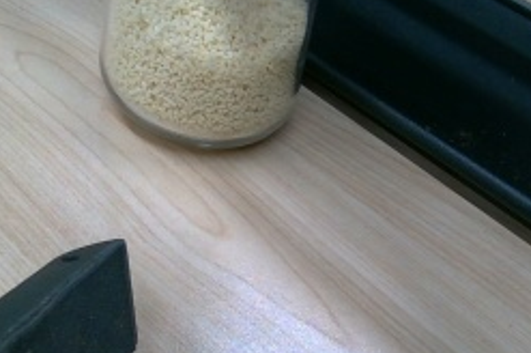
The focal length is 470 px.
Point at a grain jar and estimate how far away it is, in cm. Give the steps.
Pixel: (207, 46)
Endpoints: (99, 57), (304, 57)
Size in the image = 304 - 99 = 205 px
Physical size ≈ 6.3 cm
Depth = focal length * physical size / size in the image = 470 * 6.3 / 205 = 14.4 cm
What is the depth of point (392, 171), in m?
0.175
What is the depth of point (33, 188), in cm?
12.8
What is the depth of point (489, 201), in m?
0.178
